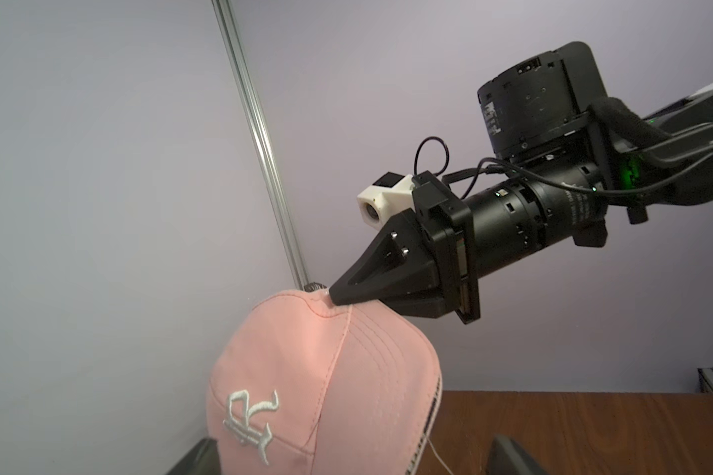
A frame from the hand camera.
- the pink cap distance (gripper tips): 10 cm
